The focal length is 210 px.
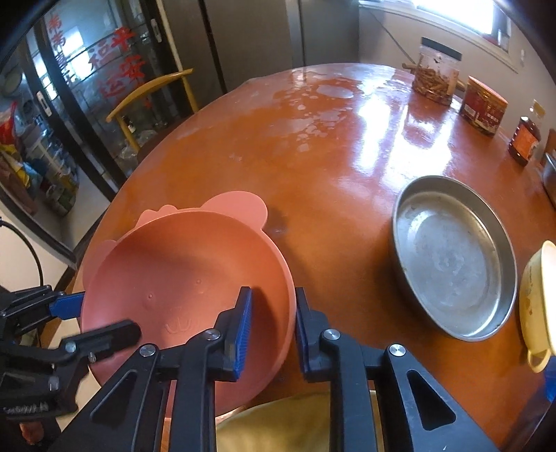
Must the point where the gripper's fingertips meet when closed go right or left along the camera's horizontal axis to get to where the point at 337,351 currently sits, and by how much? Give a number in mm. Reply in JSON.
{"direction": "right", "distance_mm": 22}

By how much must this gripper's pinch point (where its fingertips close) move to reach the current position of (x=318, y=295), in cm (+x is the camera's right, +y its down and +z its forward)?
(2.7, 0.0, 0.1)

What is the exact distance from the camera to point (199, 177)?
199mm

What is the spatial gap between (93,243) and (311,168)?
0.246 m

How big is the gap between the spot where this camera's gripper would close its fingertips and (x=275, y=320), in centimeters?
2.6

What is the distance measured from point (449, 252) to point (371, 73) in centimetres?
45.5

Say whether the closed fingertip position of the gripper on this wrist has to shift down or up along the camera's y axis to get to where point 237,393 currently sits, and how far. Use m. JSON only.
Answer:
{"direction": "down", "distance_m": 0.040}

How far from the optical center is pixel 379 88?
295 millimetres

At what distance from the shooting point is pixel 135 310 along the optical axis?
4.99 inches

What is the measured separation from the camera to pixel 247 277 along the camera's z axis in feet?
0.418

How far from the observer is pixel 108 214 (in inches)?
7.63

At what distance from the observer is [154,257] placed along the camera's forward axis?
0.140 meters

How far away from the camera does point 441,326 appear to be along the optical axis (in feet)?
0.284

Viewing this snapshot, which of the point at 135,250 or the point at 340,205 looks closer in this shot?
the point at 135,250

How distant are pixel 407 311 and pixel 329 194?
10.9 cm

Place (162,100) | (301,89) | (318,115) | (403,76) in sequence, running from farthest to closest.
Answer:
1. (162,100)
2. (403,76)
3. (301,89)
4. (318,115)

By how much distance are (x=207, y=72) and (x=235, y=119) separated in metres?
1.043

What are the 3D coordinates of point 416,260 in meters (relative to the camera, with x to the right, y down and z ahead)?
(0.103, 0.017, 0.130)

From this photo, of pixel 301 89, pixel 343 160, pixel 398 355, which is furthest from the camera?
pixel 301 89

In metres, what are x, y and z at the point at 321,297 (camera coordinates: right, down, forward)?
(0.030, 0.038, 0.129)

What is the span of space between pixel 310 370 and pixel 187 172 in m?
0.209

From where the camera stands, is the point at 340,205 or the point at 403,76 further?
the point at 403,76

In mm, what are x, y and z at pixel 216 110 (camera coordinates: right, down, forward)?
(-88, -196, 280)

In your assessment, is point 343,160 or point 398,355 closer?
point 398,355

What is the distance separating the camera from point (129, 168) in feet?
3.770

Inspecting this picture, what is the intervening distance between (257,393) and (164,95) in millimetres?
1756

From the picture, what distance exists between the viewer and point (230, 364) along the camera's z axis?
0.214ft
